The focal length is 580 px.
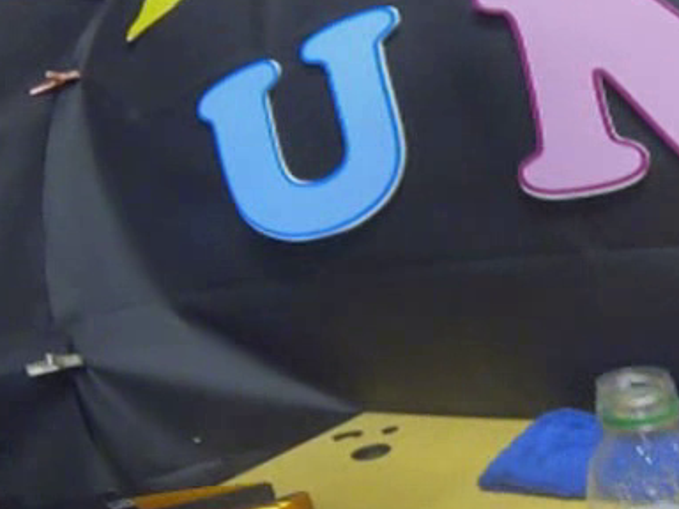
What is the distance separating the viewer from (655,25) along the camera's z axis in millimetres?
469

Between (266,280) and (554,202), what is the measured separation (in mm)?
409

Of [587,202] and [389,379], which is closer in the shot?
[587,202]

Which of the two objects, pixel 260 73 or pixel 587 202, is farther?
pixel 260 73

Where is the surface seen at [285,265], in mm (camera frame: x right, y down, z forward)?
(-74, 14, 797)

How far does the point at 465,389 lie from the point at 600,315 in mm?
217

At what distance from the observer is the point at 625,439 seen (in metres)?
0.203

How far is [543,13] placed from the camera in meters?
0.544

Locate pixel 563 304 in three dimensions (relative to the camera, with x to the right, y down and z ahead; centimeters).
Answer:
(24.0, 5.9, 58.9)

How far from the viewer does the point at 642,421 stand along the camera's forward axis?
7.78 inches

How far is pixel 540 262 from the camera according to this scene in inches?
23.57

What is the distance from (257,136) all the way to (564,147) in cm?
41.7

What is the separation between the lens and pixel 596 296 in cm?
56.3

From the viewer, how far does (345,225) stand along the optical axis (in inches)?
28.99

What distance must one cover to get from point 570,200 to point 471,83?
0.194 metres

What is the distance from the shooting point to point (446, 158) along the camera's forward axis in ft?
2.161

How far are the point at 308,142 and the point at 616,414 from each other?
0.628 m

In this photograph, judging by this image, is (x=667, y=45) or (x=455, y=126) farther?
(x=455, y=126)

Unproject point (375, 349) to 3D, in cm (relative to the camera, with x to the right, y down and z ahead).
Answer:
(4.7, 13.6, 75.1)

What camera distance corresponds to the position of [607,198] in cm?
53.5

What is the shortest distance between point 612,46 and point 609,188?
0.542 ft
